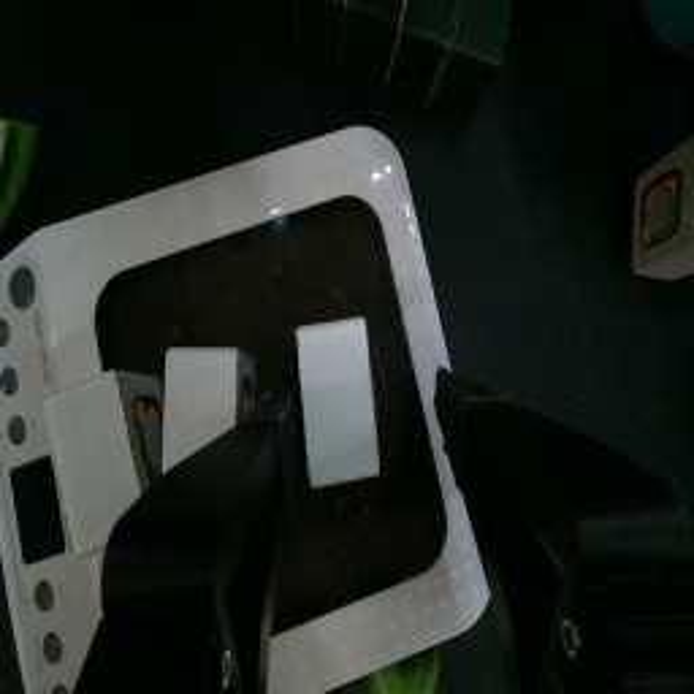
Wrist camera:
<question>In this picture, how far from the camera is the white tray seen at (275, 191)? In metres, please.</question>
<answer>0.169 metres</answer>
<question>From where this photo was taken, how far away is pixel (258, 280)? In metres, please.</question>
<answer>0.172 metres</answer>
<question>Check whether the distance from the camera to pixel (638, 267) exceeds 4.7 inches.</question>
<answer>Yep</answer>
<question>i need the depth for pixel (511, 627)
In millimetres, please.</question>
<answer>100 millimetres</answer>
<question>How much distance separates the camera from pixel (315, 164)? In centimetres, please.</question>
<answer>17.0 centimetres</answer>
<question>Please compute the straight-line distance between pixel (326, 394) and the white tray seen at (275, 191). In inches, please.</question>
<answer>2.8 inches</answer>
